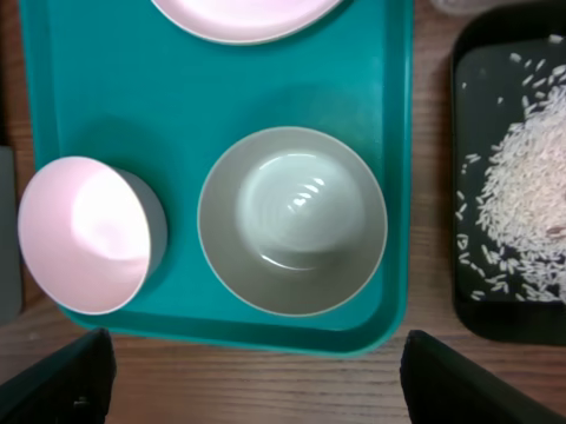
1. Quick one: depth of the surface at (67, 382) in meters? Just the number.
0.07
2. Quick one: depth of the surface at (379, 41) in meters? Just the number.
0.26
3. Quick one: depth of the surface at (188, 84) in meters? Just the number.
0.29
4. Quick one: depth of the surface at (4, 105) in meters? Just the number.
0.33
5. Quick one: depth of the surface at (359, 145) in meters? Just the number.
0.27
